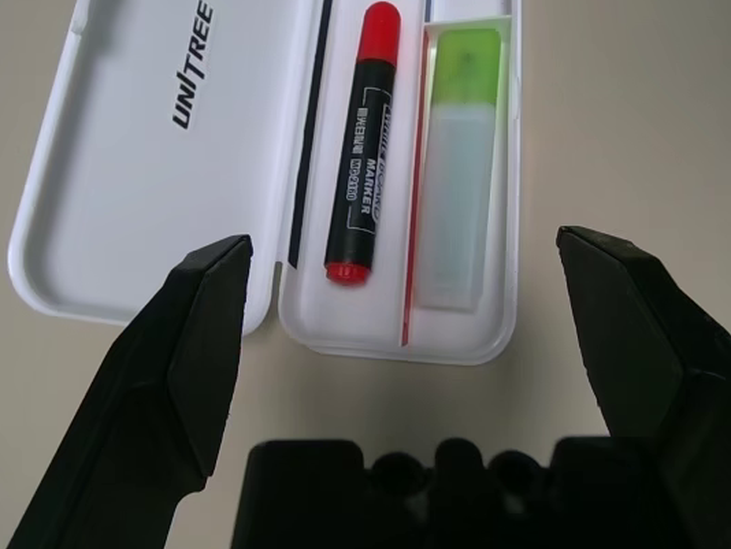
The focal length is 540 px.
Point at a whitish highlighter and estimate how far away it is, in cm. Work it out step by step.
Pixel: (456, 174)
Edge pixels: (445, 307), (469, 31)
Size in pixels = √((469 − 445)² + (307 − 31)²) = 277 px
Physical size ≈ 11.3 cm
Distance = focal length × physical size / size in pixels = 540 × 11.3 / 277 = 22.0 cm
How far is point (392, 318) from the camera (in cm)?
20.0
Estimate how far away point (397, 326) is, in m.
0.199
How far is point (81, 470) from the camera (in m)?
0.065
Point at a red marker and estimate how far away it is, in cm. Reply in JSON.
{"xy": [362, 162], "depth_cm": 21.0}
